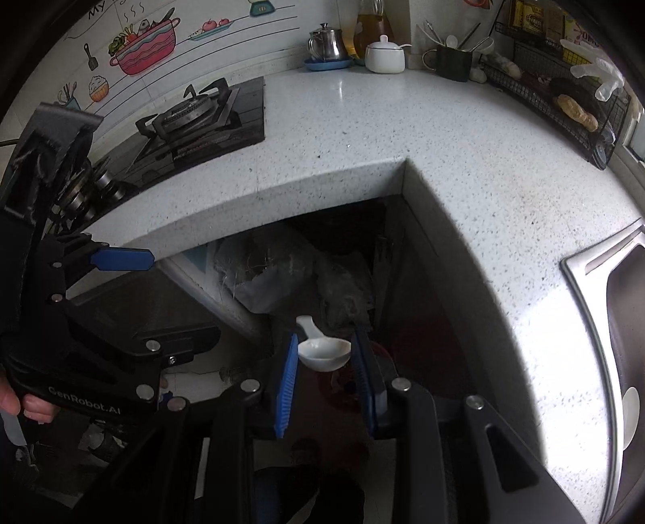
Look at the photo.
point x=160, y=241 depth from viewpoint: 24 centimetres
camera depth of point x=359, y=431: 75 centimetres
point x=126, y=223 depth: 24 centimetres
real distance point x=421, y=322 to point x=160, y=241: 37 centimetres
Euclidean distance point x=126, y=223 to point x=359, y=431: 91 centimetres
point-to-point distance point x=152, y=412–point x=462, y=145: 34 centimetres
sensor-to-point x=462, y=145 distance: 23 centimetres
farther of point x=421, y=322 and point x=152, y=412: Point x=421, y=322
